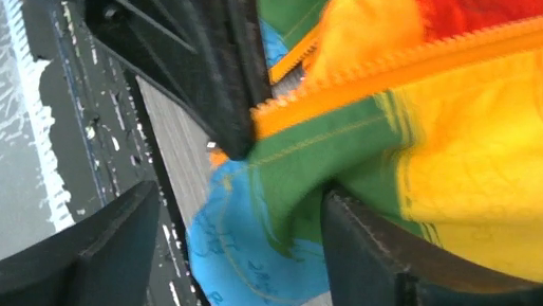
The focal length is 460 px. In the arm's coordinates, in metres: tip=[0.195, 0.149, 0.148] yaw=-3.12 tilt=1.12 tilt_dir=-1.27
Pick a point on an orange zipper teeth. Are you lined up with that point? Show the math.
Orange zipper teeth: pixel (401, 68)
Where the gripper would land if it went straight down: (236, 193)
Error right in the picture ≈ 0.054 m
Error up in the picture ≈ 0.035 m
Picture right, in the arm's axes = (cos(yaw), sin(yaw)) = (cos(-3.12), sin(-3.12)) = (-1.000, -0.022)
Picture up, in the arm's axes = (-sin(yaw), cos(yaw)) = (0.022, -1.000)
Move = error right × picture right + error up × picture up = 0.054 × (-1.000, -0.022) + 0.035 × (0.022, -1.000) = (-0.053, -0.036) m
Goal = tip + move = (0.195, 0.149) + (-0.053, -0.036) = (0.142, 0.113) m
Distance to move = √((-0.053)² + (-0.036)²) = 0.064 m
Lined up (within 0.02 m)? 0.064 ≥ 0.02, so no
